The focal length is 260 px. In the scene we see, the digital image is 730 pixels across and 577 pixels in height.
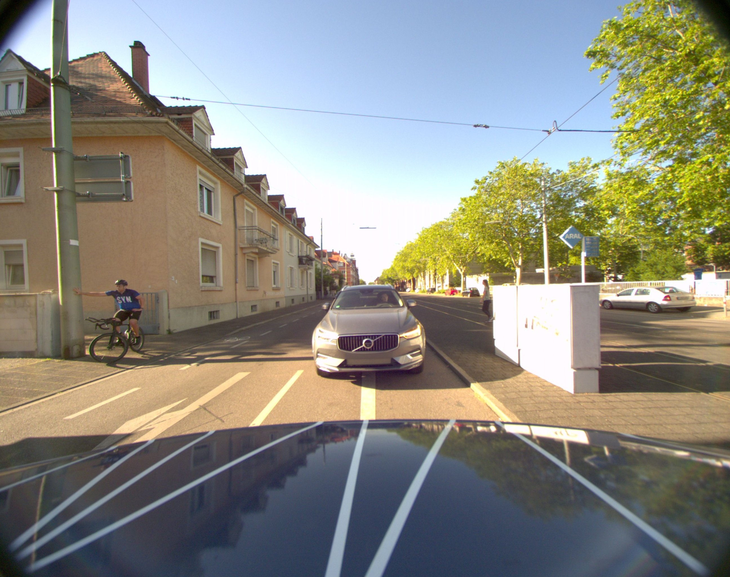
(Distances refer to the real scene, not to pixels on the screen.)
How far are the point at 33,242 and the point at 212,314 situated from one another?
622cm

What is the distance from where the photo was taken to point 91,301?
6143 mm

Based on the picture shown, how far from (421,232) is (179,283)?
5643 cm

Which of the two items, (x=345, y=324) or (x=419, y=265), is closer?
(x=345, y=324)

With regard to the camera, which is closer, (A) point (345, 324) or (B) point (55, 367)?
(A) point (345, 324)

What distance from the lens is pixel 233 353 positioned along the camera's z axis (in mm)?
7222

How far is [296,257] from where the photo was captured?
84.9 ft

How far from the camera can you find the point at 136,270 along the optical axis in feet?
30.2

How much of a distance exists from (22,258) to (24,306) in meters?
6.16

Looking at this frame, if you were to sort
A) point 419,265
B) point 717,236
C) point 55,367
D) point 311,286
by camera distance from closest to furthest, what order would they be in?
point 55,367 → point 311,286 → point 717,236 → point 419,265

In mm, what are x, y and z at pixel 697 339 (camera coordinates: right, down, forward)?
(8690, 1264, 6737)

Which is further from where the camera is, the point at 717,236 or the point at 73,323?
the point at 717,236

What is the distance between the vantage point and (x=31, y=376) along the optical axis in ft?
17.0

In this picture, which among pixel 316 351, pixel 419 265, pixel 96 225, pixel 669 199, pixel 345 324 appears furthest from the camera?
pixel 419 265

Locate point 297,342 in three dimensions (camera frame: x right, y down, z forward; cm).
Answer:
(-227, 168, 847)

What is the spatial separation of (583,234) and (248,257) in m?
33.0

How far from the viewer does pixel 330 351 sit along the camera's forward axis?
3844 millimetres

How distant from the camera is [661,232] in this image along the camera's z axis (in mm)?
37374

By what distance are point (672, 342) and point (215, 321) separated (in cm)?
1607

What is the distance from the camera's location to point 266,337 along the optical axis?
9455mm

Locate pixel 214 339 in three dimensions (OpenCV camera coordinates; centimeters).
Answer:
(-551, 174, 931)

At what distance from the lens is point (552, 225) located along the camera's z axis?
30.1 meters

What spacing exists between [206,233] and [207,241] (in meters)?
0.34
